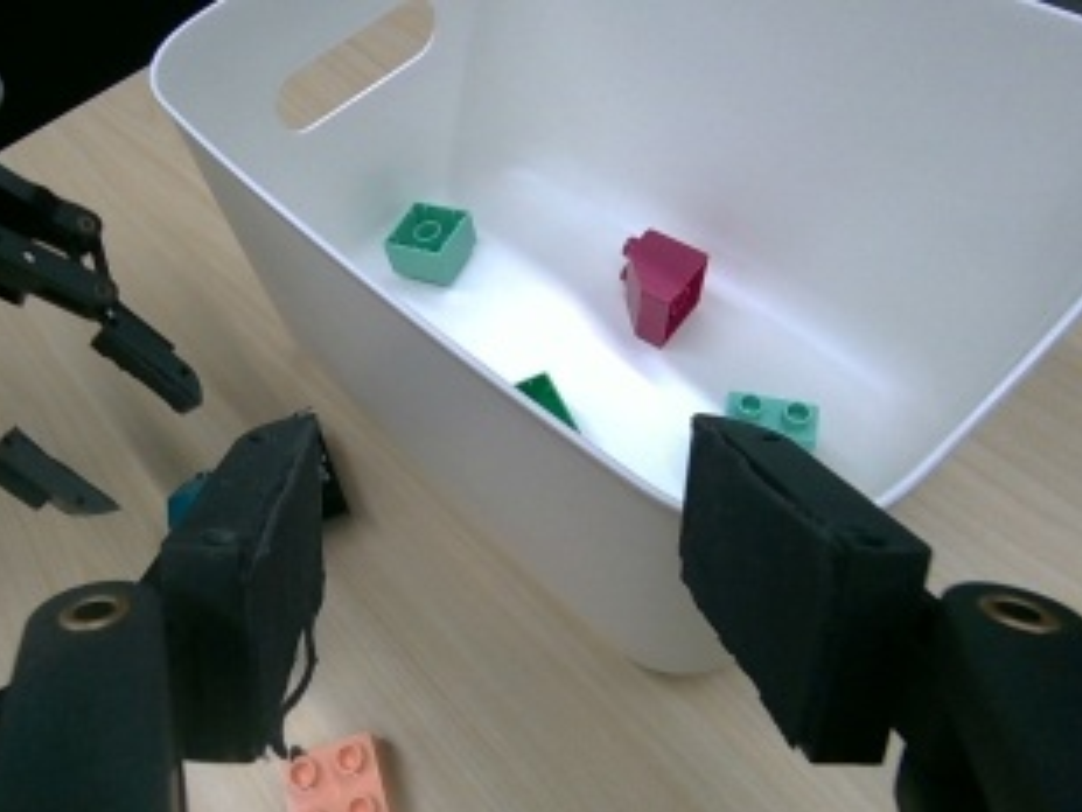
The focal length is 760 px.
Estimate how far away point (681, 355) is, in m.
0.330
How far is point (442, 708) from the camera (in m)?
0.272
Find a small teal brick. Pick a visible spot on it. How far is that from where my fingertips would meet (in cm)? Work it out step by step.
Where the fingertips would meet: pixel (496, 463), depth ≈ 11.2 cm
Small teal brick: pixel (428, 243), depth ≈ 36.0 cm
Ahead = object depth - fingertip depth = 36.0 - 11.2 = 24.8 cm
Right of the fingertips ≈ -1.2 cm
Down from the fingertips ≈ -9.0 cm
Distance = sqrt(ahead^2 + right^2 + down^2) = sqrt(24.8^2 + (-1.2)^2 + (-9.0)^2) = 26.4 cm
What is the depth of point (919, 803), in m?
0.068
